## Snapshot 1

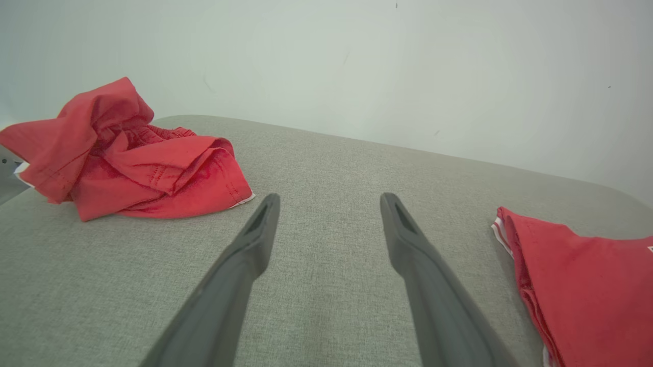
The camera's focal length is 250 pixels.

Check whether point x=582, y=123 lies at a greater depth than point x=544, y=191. yes
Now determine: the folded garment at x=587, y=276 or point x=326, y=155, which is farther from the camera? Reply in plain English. Looks like point x=326, y=155.
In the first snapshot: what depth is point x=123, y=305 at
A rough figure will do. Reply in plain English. Somewhere near 17 cm.
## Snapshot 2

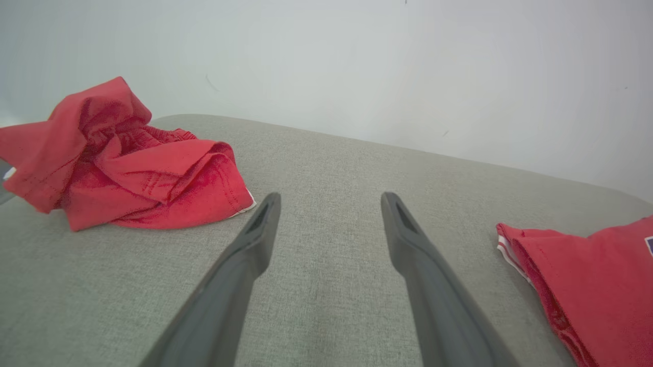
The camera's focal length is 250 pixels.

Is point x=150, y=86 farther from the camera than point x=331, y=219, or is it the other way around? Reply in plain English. Point x=150, y=86 is the more distant one.
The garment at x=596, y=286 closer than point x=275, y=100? yes
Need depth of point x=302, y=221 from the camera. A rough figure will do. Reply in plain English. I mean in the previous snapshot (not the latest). Roughly 25 cm from the viewpoint.
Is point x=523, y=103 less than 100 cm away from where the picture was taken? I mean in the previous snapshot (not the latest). yes
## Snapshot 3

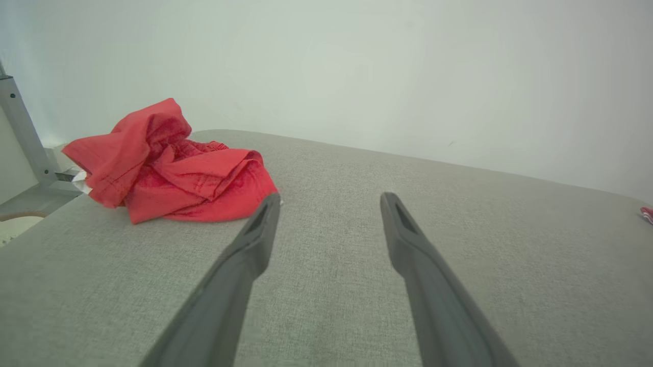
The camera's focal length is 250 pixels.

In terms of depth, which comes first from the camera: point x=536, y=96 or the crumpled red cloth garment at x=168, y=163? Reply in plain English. the crumpled red cloth garment at x=168, y=163
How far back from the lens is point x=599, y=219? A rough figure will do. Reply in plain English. 37 cm.
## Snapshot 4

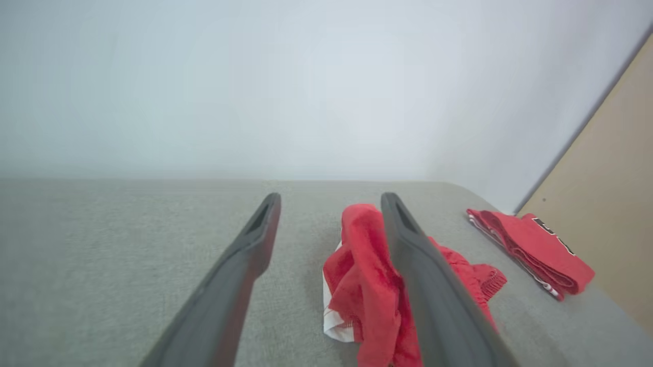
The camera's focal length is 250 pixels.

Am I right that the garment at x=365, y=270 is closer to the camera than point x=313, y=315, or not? yes
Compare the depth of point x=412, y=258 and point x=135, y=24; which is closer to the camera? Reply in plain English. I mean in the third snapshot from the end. Point x=412, y=258 is nearer.
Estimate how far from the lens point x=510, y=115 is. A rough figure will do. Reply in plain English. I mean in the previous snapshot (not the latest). Approximately 60 cm.
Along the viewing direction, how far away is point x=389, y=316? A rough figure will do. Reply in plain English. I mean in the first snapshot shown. Point x=389, y=316 sits about 19 cm away.
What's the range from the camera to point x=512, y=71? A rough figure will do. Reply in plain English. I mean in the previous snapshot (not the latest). 55 cm.
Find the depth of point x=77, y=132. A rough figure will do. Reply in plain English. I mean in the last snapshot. Close to 36 cm.
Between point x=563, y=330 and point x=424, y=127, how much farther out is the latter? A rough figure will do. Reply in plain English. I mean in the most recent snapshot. Something like 37 cm.
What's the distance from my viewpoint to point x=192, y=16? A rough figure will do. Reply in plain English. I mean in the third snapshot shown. It's roughly 55 cm from the lens.
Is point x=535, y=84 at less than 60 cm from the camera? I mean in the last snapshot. no
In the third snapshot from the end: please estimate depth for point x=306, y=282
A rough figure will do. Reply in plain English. Roughly 19 cm.
